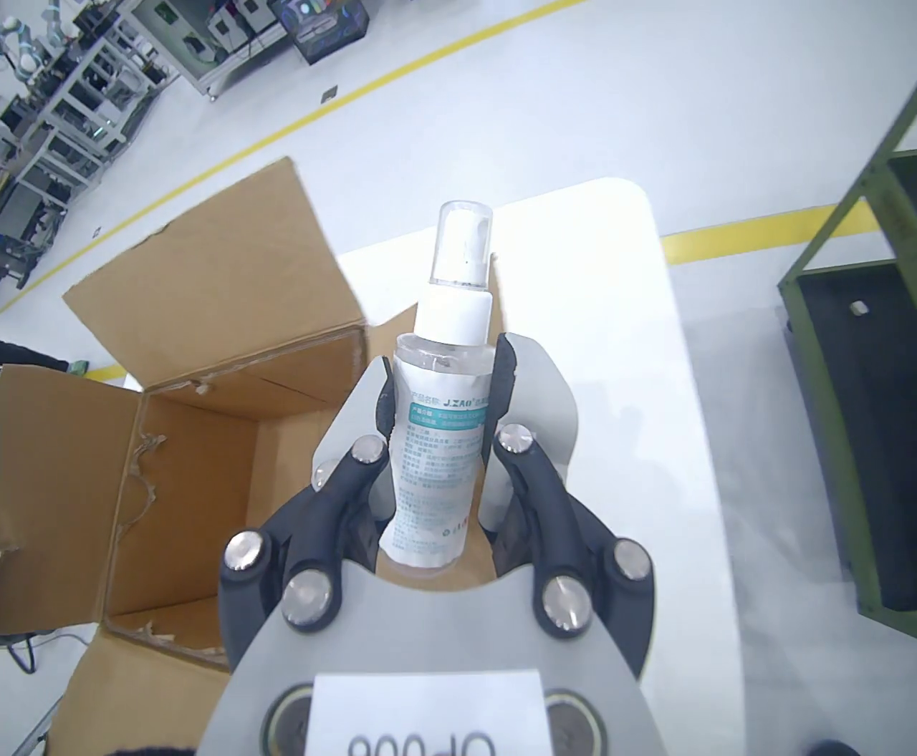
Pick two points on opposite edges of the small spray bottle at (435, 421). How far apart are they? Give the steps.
True size ≈ 14.5 cm
Opposite edges: (417, 574), (463, 201)
Apparent size = √((463 - 417)² + (574 - 201)²) = 376 px
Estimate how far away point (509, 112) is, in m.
1.360
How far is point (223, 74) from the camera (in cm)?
255.6
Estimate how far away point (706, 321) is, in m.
0.846
